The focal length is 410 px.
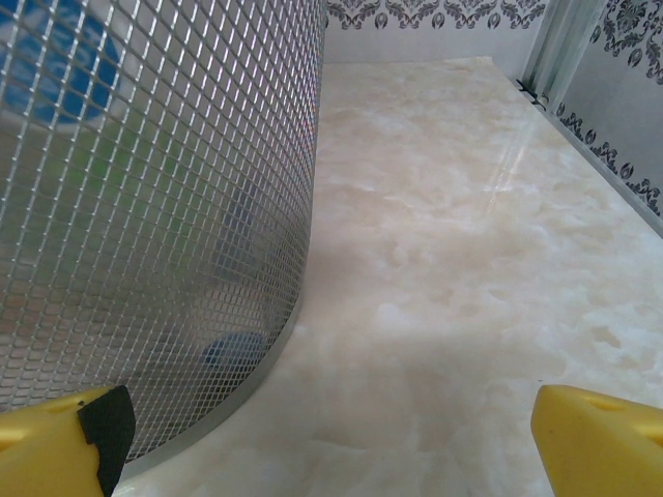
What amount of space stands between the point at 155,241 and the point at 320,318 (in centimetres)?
12.2

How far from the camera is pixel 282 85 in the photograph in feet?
0.37

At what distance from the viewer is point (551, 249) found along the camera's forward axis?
0.25 meters

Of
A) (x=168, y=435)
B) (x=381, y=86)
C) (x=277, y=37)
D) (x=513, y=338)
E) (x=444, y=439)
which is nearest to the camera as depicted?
(x=277, y=37)

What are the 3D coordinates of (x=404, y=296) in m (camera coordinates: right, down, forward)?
(0.039, 0.024, 0.221)

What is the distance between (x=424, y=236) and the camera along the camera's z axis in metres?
0.25

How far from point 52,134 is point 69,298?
37mm

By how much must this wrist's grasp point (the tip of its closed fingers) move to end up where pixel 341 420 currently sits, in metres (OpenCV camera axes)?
(0.003, 0.036, 0.080)

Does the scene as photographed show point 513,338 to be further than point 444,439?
Yes

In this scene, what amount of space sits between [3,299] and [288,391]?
0.12 m

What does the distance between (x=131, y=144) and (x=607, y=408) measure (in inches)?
4.29

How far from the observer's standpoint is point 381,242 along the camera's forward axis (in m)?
0.25

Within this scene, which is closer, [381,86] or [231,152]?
[231,152]

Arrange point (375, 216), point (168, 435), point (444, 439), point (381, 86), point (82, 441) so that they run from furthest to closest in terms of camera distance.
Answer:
point (381, 86), point (375, 216), point (444, 439), point (168, 435), point (82, 441)

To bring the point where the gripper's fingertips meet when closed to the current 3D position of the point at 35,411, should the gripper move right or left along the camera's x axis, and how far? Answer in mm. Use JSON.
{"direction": "left", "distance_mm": 57}

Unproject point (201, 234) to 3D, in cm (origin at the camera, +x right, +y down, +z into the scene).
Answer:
(-3.5, -0.5, 10.9)

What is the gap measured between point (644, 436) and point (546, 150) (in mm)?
310

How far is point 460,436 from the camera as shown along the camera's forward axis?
170 millimetres

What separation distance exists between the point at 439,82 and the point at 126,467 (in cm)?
40.7

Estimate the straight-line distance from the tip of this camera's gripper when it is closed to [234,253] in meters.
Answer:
0.06

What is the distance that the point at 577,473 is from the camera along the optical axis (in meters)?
0.08

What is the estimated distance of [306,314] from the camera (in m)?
0.21

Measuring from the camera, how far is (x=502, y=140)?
0.34 metres

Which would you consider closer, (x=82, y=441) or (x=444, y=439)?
(x=82, y=441)

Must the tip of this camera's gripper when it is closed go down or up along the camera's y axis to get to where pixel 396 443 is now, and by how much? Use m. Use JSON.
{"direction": "down", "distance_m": 0.043}

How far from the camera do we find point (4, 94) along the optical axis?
6.6cm

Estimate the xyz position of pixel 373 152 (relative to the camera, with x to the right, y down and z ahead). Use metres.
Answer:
(0.032, -0.078, 0.317)
